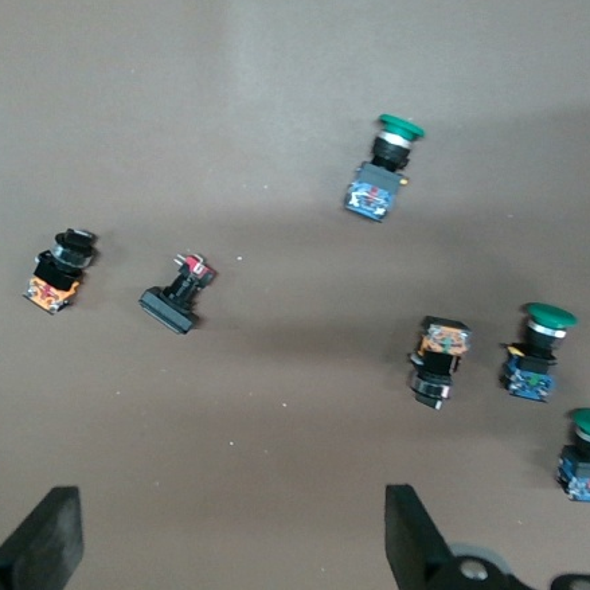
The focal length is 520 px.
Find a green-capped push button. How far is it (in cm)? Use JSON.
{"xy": [394, 125], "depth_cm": 39.6}
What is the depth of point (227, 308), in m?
0.476
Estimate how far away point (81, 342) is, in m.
0.500
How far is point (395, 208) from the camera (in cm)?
43.7
